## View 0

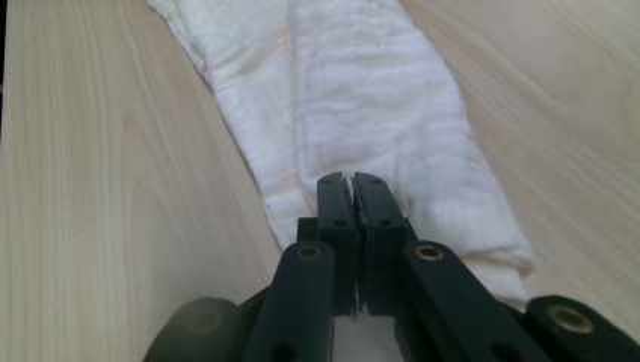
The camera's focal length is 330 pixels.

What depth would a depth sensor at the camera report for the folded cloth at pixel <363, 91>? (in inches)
4.9 inches
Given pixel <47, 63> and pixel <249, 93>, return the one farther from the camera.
pixel <47, 63>
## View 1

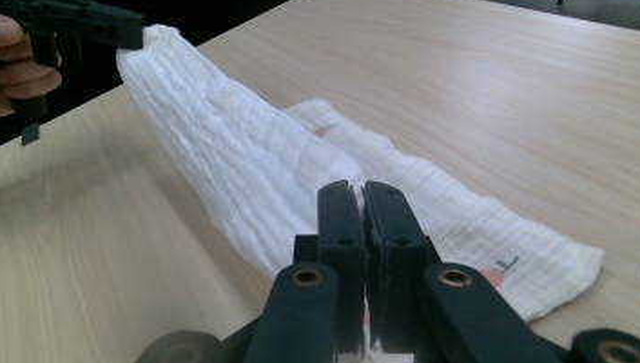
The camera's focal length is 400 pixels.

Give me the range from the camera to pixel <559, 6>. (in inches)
66.3 inches
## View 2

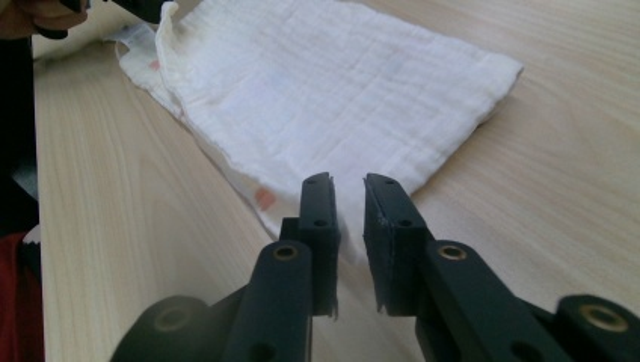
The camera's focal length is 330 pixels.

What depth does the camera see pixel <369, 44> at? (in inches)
7.3 inches
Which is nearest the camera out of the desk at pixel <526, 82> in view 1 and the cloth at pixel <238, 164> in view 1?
the cloth
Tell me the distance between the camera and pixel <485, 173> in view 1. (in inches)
11.1 inches
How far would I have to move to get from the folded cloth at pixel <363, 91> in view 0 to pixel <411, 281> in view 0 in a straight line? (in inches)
3.2 inches
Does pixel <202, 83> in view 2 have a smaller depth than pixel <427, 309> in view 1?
no
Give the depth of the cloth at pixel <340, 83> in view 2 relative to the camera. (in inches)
7.2 inches
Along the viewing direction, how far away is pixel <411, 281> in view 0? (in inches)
2.5 inches
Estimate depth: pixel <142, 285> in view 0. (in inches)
4.8 inches
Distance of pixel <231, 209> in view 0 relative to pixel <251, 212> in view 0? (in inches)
0.5 inches
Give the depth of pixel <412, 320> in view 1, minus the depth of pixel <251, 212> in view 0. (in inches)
-1.7 inches
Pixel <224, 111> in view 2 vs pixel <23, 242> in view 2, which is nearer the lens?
pixel <224, 111> in view 2
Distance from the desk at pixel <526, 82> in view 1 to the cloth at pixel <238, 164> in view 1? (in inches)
10.9 inches
